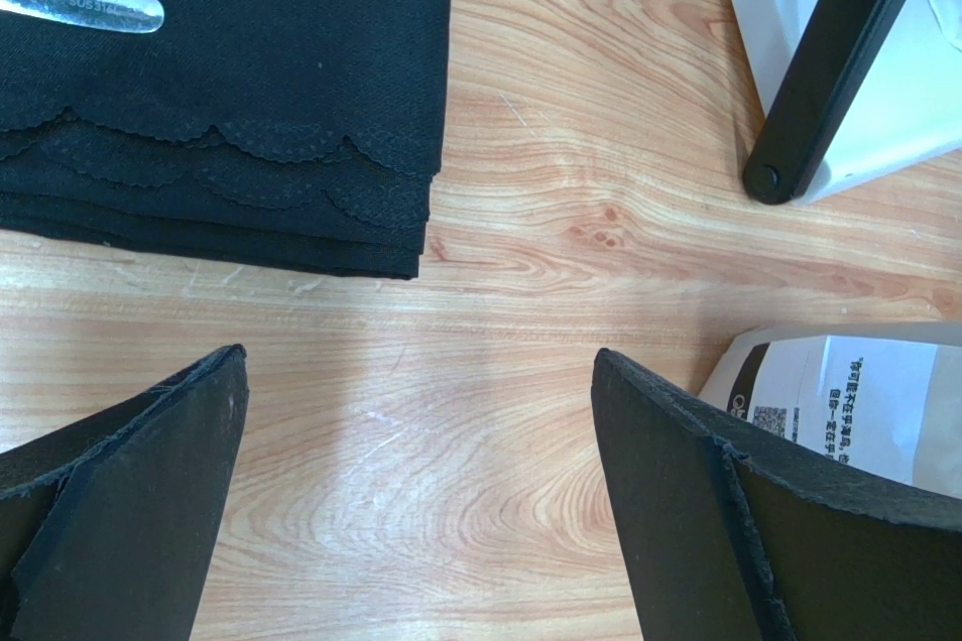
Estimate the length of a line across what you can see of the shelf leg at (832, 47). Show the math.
True span ~ 2.7 cm
Endpoints: (804, 33), (870, 67)
Span in the image = sqrt((870 - 804)**2 + (67 - 33)**2) = 74 px
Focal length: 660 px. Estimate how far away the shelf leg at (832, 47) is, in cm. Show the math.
Depth = focal length * true span / span in the image = 660 * 2.7 / 74 = 24.1 cm
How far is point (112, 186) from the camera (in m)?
0.18
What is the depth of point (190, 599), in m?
0.11
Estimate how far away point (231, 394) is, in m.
0.14
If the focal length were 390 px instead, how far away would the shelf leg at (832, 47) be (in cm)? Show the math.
Depth = focal length * true span / span in the image = 390 * 2.7 / 74 = 14.2 cm
